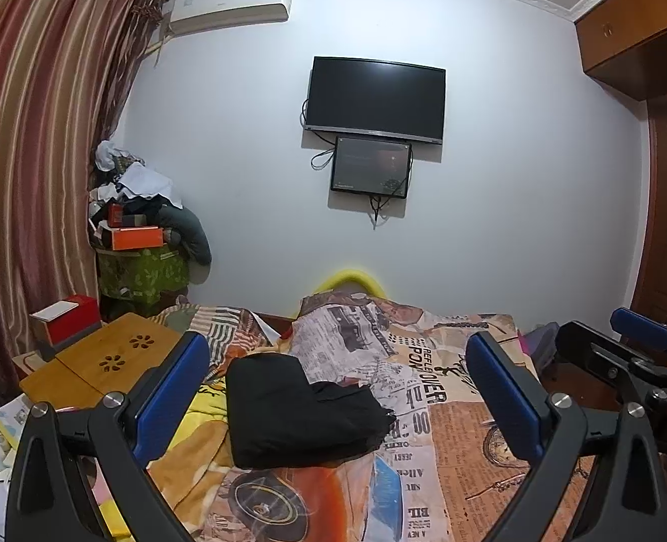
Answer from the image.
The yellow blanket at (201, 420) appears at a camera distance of 47 cm.
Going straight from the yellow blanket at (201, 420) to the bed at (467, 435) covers 48 cm.
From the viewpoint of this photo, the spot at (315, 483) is 42 cm away.
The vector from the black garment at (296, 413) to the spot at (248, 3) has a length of 195 cm.
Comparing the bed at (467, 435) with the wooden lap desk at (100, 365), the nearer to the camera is the bed.
